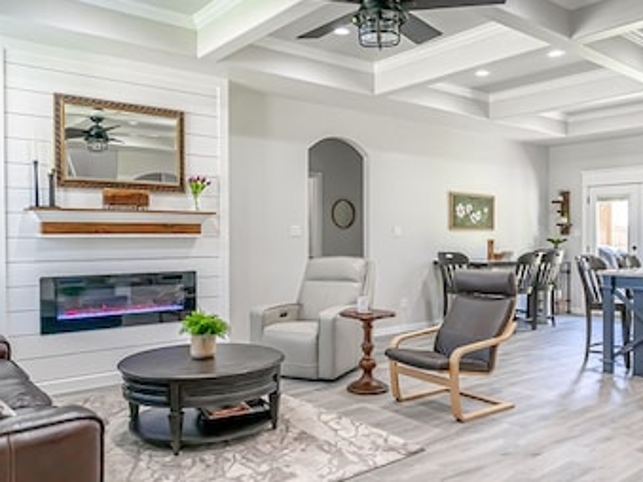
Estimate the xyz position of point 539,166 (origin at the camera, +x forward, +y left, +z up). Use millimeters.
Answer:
(9407, -3586, 1227)

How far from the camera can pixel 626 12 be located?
4013 millimetres

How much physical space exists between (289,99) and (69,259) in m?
2.81

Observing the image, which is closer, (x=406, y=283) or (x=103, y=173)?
(x=103, y=173)

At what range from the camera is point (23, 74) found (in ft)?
15.8

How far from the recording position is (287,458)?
3.33m

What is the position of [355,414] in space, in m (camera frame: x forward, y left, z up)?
(4.11, -0.25, -1.21)

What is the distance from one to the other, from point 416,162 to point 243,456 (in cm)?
518

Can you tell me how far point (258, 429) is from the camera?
12.1ft

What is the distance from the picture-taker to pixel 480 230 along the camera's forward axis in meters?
8.53

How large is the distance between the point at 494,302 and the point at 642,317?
1.56 metres

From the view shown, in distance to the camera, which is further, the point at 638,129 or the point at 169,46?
the point at 638,129

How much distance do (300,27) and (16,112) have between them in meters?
2.30

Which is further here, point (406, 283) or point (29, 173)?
point (406, 283)

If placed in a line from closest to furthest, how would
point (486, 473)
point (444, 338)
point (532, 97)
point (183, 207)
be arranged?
point (486, 473) < point (444, 338) < point (183, 207) < point (532, 97)

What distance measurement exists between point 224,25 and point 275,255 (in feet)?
8.38

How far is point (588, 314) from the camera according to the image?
557cm

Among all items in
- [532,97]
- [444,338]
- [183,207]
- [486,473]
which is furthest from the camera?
[532,97]

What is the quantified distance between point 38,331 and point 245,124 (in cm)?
273

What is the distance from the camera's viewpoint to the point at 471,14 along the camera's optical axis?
4.49m

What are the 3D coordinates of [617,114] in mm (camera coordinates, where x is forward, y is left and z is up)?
(7693, -4023, 1713)

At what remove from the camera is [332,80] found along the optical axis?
592 centimetres

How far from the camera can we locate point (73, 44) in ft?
15.8
